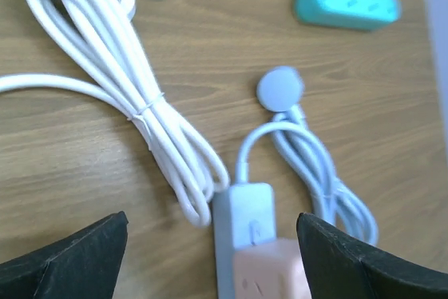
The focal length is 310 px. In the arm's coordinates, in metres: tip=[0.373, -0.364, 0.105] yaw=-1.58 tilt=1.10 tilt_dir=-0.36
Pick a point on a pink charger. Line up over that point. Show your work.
Pink charger: at (272, 294)
Spot straight below the gripper: (147, 219)
Error right in the image: about 0.055 m
Error up in the image: about -0.046 m
Image right, in the arm's axes = (cos(yaw), sin(yaw)) = (cos(-1.58), sin(-1.58)) = (-0.009, -1.000)
Image up, in the arm's axes = (-sin(yaw), cos(yaw)) = (1.000, -0.009)
Move = error right * image right + error up * image up = 0.055 * (-0.009, -1.000) + (-0.046) * (1.000, -0.009) = (-0.046, -0.055) m
New position = tip + move = (0.373, -0.364) + (-0.046, -0.055) = (0.327, -0.419) m
Distance to move = sqrt((-0.046)^2 + (-0.055)^2) = 0.072 m
Lined up before the move (within 0.02 m)? 0.072 >= 0.02, so no
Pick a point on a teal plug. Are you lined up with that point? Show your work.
Teal plug: at (364, 9)
Spot straight below the gripper: (147, 219)
Error right in the image: about 0.218 m
Error up in the image: about 0.220 m
Image right, in the arm's axes = (cos(yaw), sin(yaw)) = (cos(-1.58), sin(-1.58)) = (-0.009, -1.000)
Image up, in the arm's axes = (-sin(yaw), cos(yaw)) = (1.000, -0.009)
Move = error right * image right + error up * image up = 0.218 * (-0.009, -1.000) + 0.220 * (1.000, -0.009) = (0.218, -0.220) m
New position = tip + move = (0.373, -0.364) + (0.218, -0.220) = (0.591, -0.584) m
Distance to move = sqrt(0.218^2 + (-0.220)^2) = 0.310 m
Lined up (within 0.02 m)? 0.310 >= 0.02, so no
